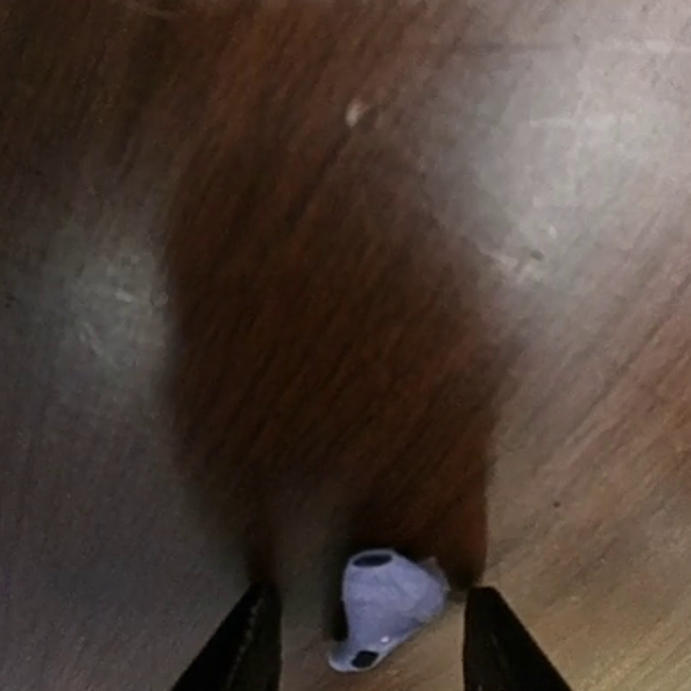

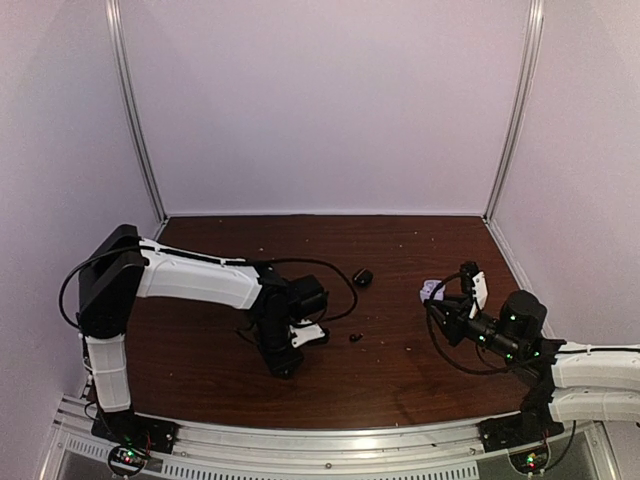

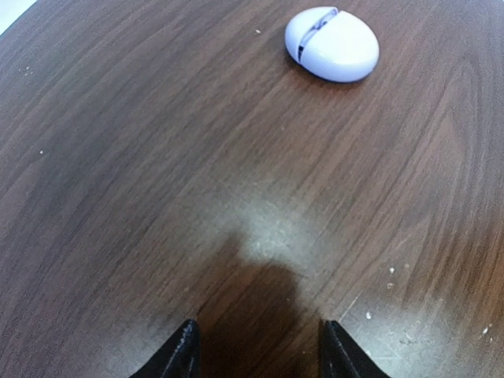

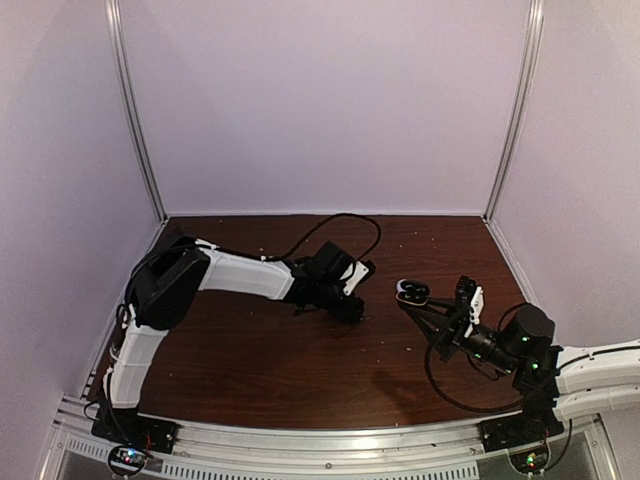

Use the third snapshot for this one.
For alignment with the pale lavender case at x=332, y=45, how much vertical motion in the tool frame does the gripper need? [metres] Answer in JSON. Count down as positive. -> {"down_m": -0.108}
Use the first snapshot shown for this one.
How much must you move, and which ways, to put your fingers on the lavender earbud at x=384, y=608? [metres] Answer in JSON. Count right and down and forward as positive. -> {"right_m": 0.002, "down_m": -0.007, "forward_m": -0.004}
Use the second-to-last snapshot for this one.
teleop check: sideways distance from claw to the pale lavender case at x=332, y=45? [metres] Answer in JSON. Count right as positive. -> {"right_m": 0.035}
